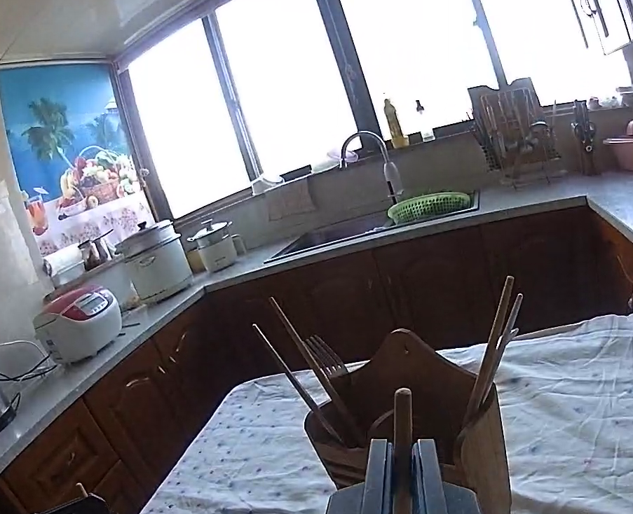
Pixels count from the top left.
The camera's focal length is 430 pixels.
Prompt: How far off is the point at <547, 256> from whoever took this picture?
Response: 1.12 m from the camera.

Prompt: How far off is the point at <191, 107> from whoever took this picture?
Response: 2.15 m from the camera.

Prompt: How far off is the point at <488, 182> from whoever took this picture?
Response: 1.60 m from the camera.

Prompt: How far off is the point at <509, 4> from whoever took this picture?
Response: 1.53 m from the camera.

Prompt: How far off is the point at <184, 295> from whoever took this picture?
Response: 1.57 m from the camera.

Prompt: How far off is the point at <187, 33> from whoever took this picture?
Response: 2.03 m from the camera.

